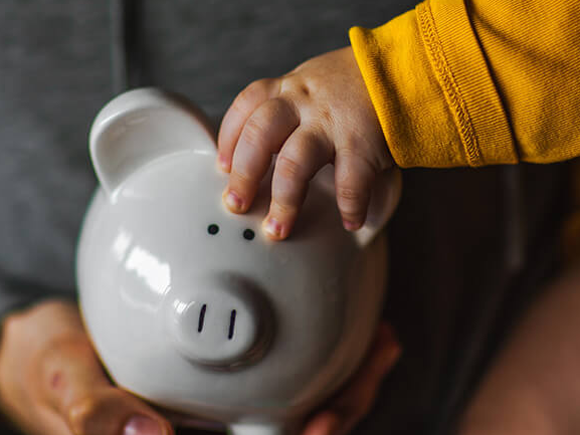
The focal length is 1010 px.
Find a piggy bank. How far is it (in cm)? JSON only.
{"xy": [221, 281], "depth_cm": 36.6}
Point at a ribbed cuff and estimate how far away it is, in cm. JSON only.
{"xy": [434, 87], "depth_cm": 37.4}
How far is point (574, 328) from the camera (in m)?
0.549
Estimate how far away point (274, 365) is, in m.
0.384
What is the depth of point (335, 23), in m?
0.478
